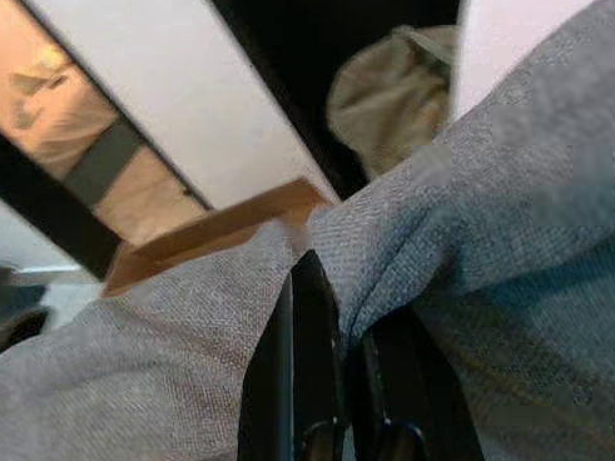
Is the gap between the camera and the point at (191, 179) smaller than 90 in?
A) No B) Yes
B
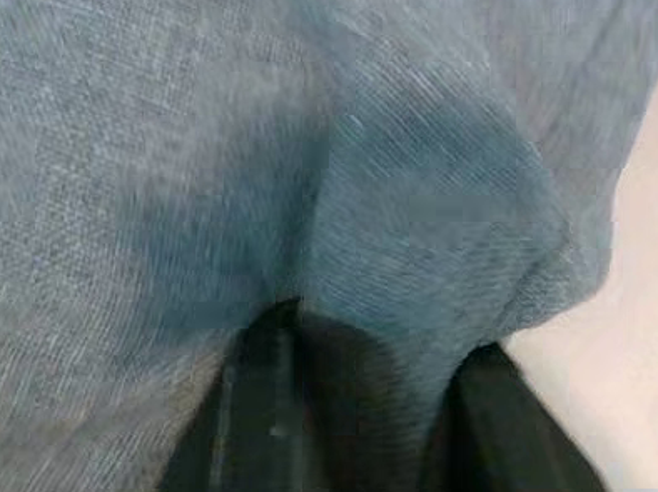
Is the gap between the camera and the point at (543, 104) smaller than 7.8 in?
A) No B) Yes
B
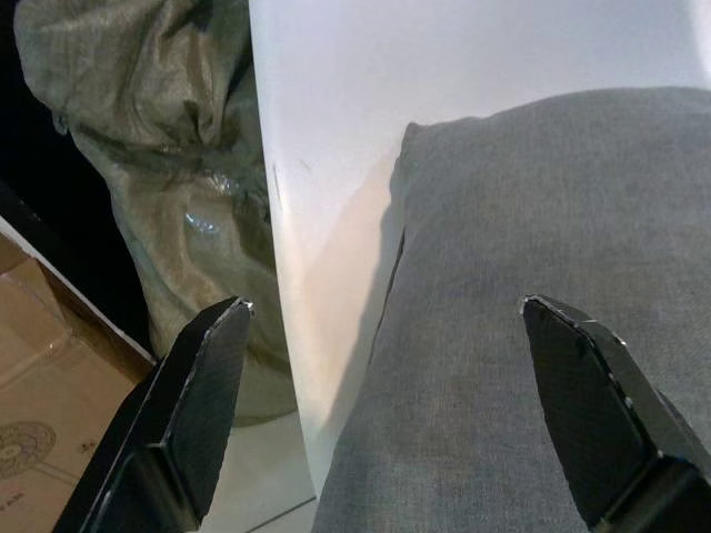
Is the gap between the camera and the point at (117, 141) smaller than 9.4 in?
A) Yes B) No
B
